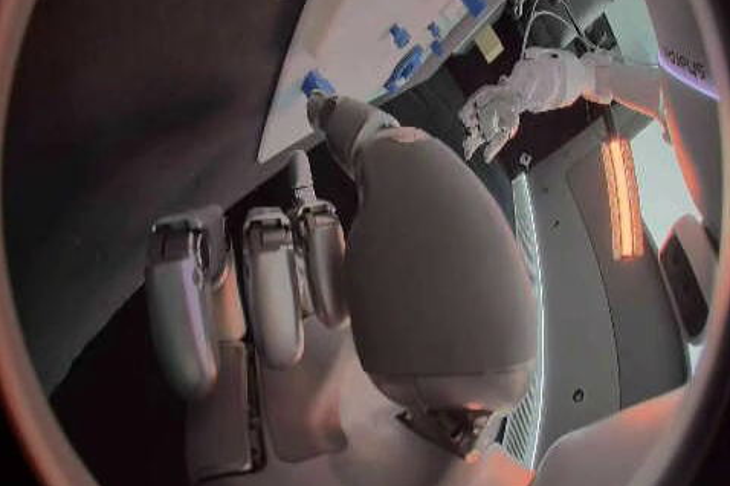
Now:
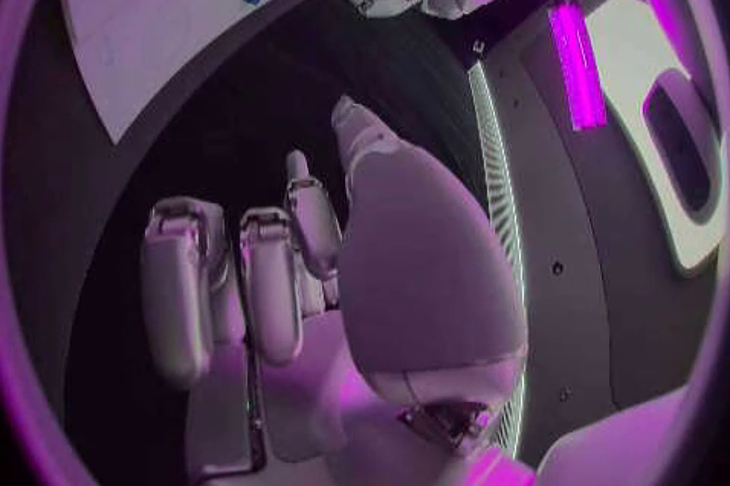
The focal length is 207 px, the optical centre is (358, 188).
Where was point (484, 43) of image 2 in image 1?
[532, 157]
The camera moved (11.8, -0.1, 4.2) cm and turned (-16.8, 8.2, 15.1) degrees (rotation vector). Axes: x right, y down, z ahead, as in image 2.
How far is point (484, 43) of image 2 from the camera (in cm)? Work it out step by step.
In image 1: (532, 157)
Lens distortion: too large to triangulate
Depth by eye ~ 238.7 cm
